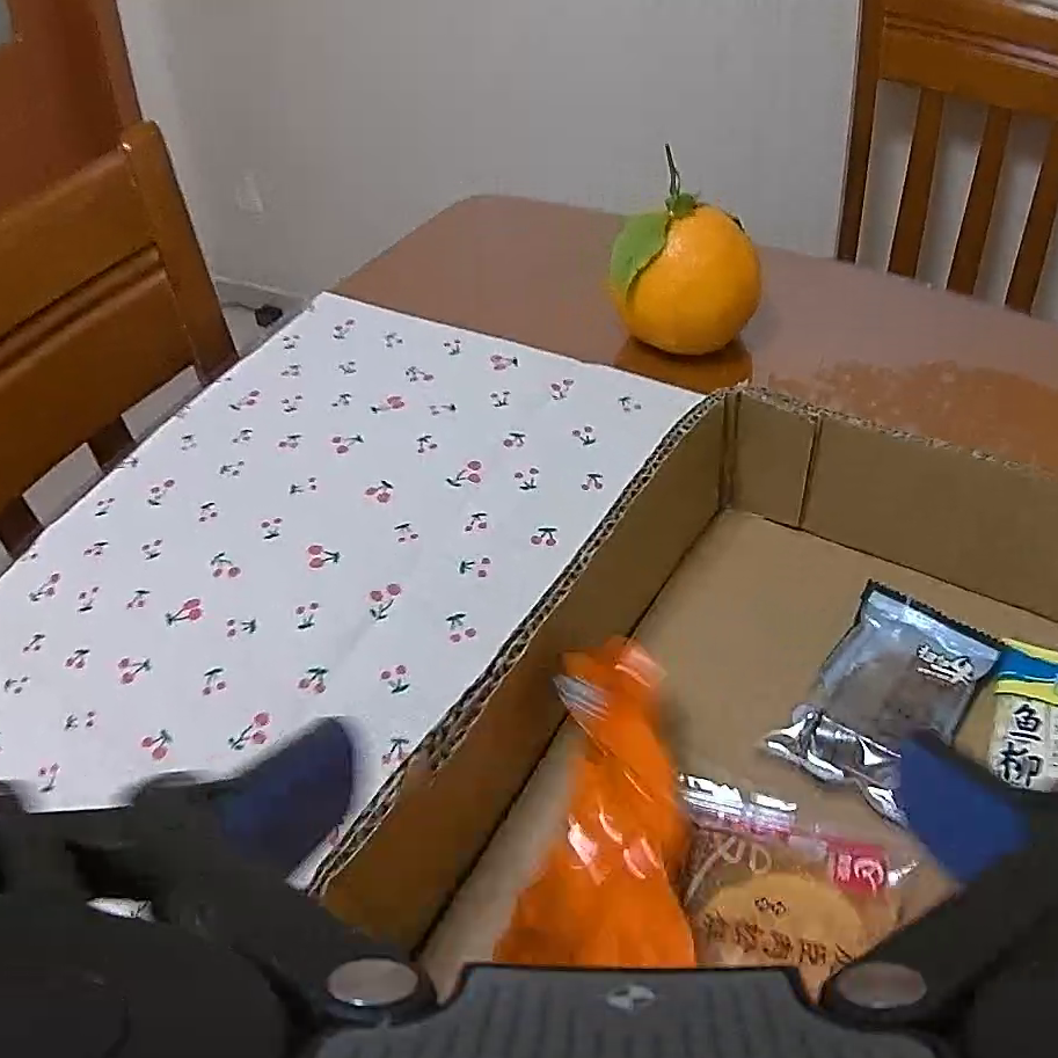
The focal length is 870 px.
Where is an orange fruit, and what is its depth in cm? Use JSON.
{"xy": [684, 282], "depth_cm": 41.4}
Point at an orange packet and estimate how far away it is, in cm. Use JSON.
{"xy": [612, 829], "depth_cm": 22.2}
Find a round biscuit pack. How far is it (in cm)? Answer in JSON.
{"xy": [775, 910], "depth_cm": 21.1}
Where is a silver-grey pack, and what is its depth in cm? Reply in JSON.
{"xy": [891, 678], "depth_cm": 27.4}
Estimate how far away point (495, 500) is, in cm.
37.4
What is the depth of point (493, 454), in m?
0.396
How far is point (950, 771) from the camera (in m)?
0.114
